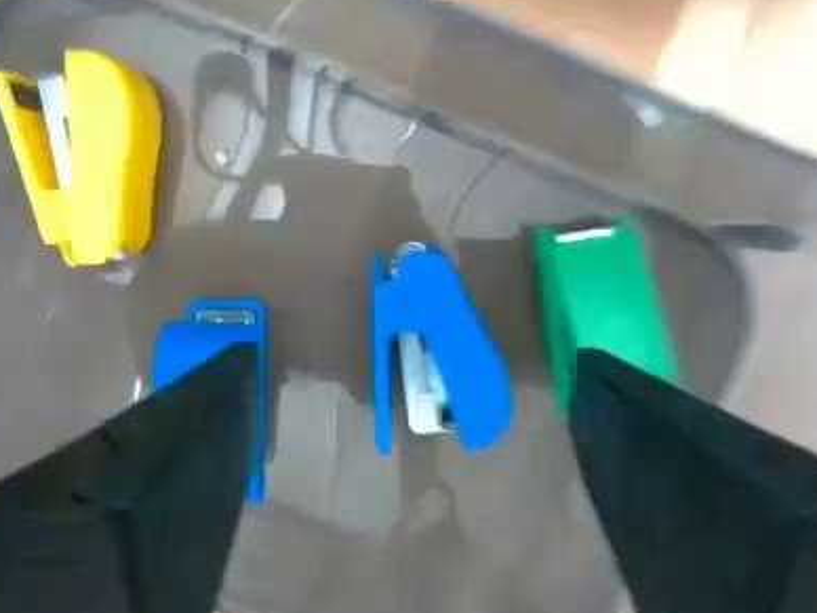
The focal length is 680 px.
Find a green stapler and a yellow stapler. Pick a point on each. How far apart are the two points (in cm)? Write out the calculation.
Green stapler: at (607, 300), depth: about 12.2 cm
Yellow stapler: at (89, 154), depth: about 11.8 cm
Difference in the image plane: about 9.5 cm
Depth difference = 12.2 - 11.8 = 0.4 cm
Distance = sqrt(difference in the image plane^2 + depth difference^2) = sqrt(9.5^2 + 0.4^2) = 9.5 cm
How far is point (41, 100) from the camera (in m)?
0.12
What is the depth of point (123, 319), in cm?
13.9
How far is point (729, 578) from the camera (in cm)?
6.7
